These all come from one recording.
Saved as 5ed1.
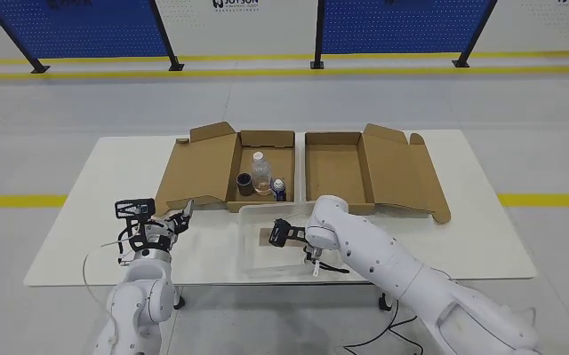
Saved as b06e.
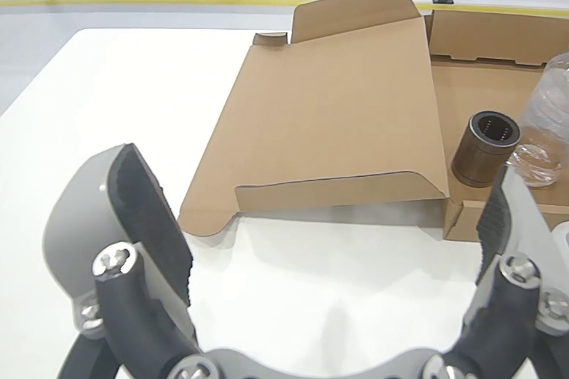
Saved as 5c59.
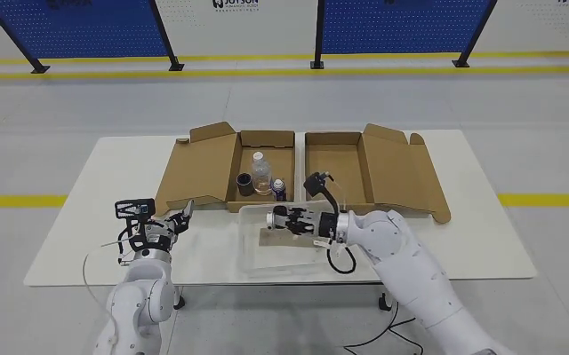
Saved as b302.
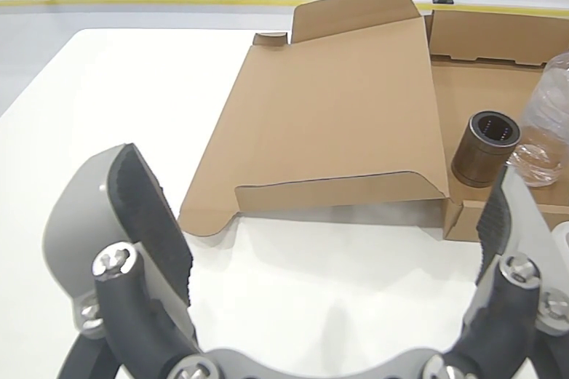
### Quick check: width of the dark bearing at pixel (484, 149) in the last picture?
0.047 metres

